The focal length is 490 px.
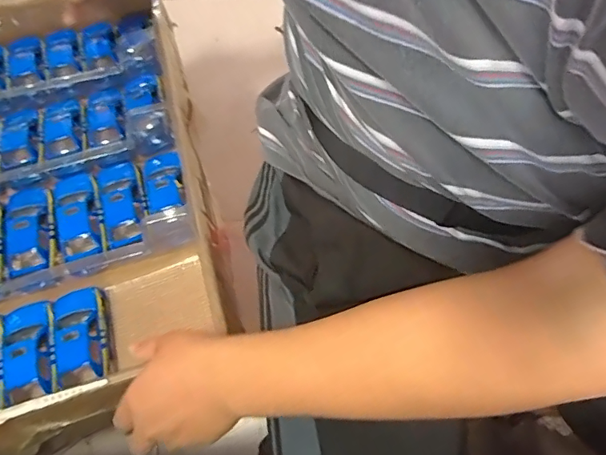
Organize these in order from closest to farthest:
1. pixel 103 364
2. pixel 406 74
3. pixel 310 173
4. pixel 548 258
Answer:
pixel 406 74
pixel 548 258
pixel 310 173
pixel 103 364

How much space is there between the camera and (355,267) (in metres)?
0.362

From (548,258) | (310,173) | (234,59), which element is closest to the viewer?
(548,258)

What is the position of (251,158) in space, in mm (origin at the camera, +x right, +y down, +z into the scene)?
(-104, -141, 990)

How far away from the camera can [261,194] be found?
18.91 inches

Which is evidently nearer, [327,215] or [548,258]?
[548,258]

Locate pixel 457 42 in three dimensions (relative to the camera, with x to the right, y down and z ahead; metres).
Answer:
(0.071, -0.085, 0.222)

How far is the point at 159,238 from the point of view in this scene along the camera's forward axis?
58.7 centimetres

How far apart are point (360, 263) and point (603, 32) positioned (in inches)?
8.58

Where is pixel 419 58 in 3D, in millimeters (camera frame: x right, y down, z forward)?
(57, -83, 237)

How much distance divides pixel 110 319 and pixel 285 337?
0.981ft

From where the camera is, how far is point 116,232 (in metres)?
0.601

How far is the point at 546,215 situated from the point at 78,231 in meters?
0.500

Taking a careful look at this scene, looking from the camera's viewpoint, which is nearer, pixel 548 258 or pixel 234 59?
pixel 548 258

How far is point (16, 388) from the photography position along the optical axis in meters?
0.516

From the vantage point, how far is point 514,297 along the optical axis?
273mm

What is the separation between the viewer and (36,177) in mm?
633

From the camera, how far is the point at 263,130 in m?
0.446

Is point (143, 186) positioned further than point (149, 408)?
Yes

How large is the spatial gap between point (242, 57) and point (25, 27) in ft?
1.530

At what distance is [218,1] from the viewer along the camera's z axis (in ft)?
4.029

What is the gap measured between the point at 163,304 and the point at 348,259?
0.290 metres

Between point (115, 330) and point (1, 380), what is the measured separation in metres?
0.124
